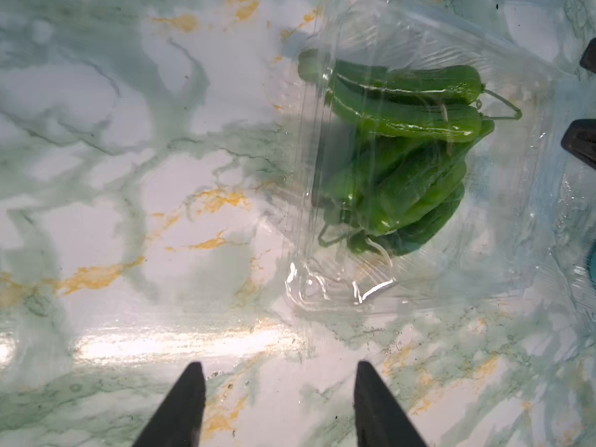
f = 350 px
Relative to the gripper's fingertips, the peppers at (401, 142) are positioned 70 mm to the right, 20 mm up and 117 mm forward.
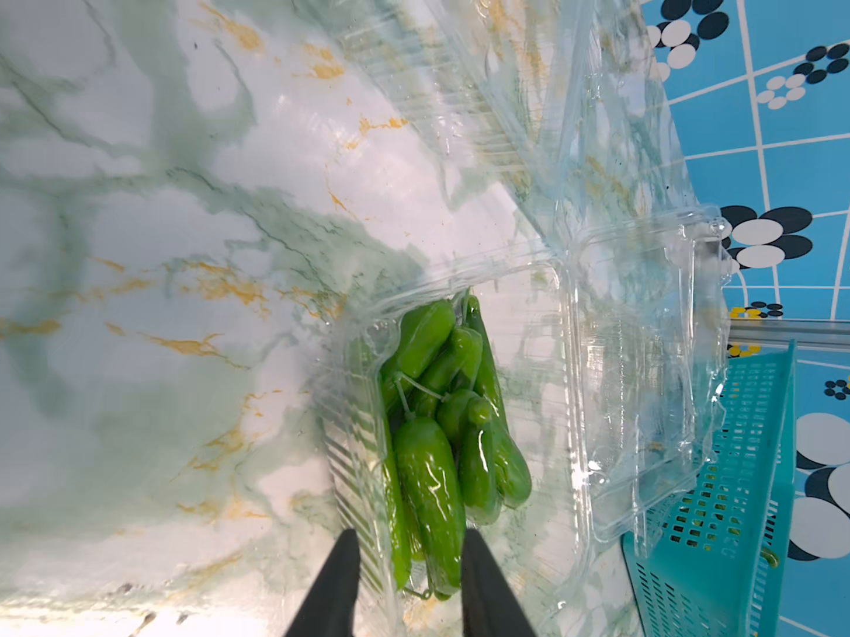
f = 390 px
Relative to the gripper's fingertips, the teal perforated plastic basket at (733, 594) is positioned 255 mm to the right, 220 mm down and 121 mm forward.
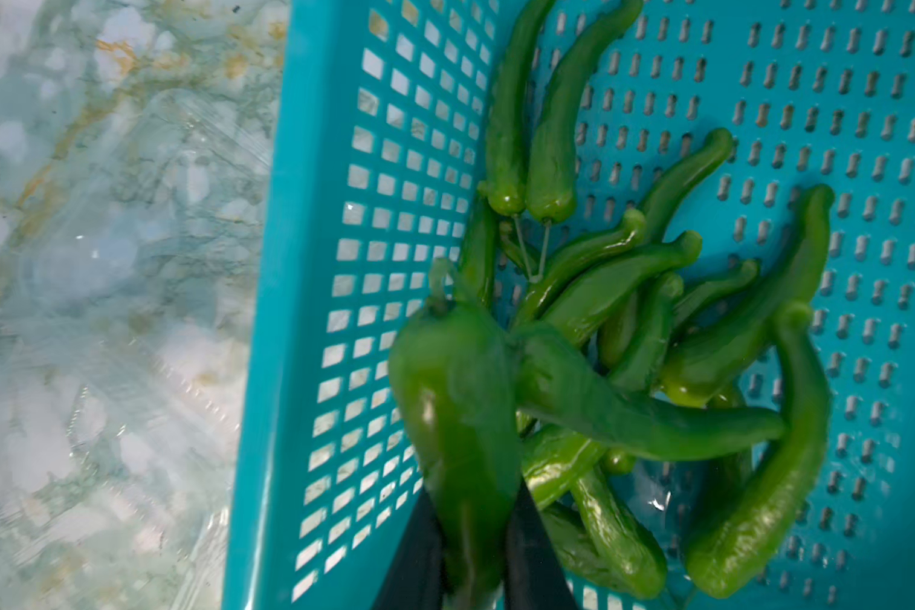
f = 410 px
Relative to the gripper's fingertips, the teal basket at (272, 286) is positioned 52 mm to the left, 33 mm up and 36 mm forward.
